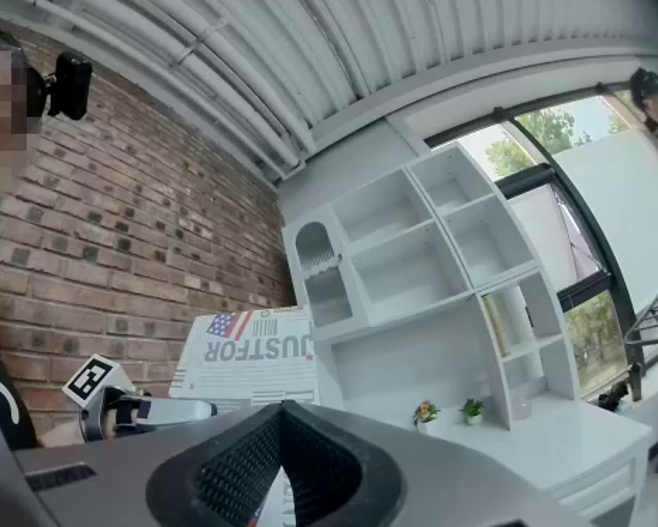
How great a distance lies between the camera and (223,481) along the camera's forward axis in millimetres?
44

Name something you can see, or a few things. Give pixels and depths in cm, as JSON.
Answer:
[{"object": "book", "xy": [245, 354], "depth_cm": 21.6}]

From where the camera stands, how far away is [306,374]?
0.657 ft

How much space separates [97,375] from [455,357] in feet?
3.84

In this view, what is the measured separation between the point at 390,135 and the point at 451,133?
58.2 cm

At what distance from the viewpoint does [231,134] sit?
1.20m

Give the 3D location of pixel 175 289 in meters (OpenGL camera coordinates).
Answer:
(-0.456, -0.068, -0.529)

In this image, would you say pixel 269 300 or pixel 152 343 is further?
pixel 269 300

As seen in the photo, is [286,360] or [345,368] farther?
[345,368]

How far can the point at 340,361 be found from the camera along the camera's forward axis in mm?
1064

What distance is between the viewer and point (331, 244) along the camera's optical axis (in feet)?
3.24

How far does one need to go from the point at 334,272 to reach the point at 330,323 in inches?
8.80

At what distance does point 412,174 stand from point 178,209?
99.2 cm

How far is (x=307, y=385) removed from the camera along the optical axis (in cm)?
18.9

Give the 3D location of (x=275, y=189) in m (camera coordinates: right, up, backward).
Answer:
(-0.432, 0.635, -1.744)

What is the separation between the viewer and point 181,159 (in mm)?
793

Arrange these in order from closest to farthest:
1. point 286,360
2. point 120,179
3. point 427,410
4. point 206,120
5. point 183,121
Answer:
1. point 286,360
2. point 120,179
3. point 427,410
4. point 183,121
5. point 206,120

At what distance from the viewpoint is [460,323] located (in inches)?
36.51
